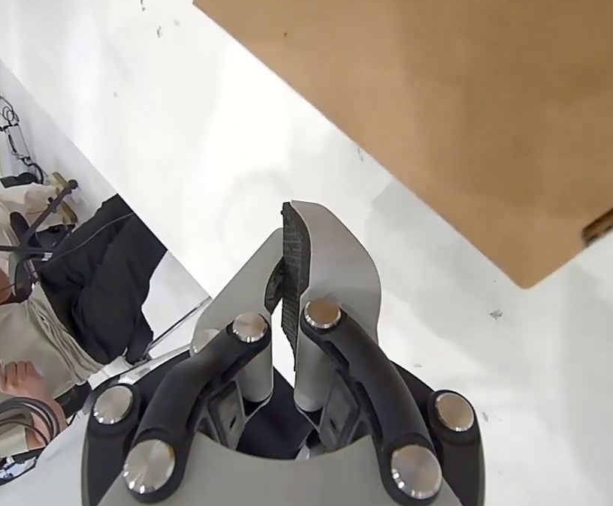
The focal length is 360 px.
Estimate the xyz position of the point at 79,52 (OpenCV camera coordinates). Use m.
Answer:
(-0.169, -0.148, 0.244)

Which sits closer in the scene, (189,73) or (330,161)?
(330,161)

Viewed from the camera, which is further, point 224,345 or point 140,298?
point 140,298

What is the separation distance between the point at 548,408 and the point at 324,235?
0.116 metres

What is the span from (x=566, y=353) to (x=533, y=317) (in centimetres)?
1.6

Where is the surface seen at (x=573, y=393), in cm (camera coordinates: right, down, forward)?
(9.6, 5.1, 13.2)

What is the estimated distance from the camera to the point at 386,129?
13.4 cm

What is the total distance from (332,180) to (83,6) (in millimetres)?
220

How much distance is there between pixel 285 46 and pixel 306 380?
0.131 m

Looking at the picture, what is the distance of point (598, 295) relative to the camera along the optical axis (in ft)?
0.373

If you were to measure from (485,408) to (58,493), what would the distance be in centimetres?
32.1

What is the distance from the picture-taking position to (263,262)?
0.112 meters

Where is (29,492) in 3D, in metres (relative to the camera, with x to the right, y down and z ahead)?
(-0.220, 0.191, 0.286)

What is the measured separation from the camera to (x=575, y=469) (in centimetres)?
14.3

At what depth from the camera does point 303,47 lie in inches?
5.51

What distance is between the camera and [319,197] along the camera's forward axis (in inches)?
6.67

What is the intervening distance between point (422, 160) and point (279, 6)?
87 mm

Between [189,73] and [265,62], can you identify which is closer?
[265,62]

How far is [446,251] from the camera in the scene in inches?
5.55

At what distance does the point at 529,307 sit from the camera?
0.130m

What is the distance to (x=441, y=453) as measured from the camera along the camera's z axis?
0.230 ft

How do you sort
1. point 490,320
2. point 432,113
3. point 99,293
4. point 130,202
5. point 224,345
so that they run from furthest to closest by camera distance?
1. point 99,293
2. point 130,202
3. point 490,320
4. point 432,113
5. point 224,345

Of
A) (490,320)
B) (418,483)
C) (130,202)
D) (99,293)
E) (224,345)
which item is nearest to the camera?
(418,483)
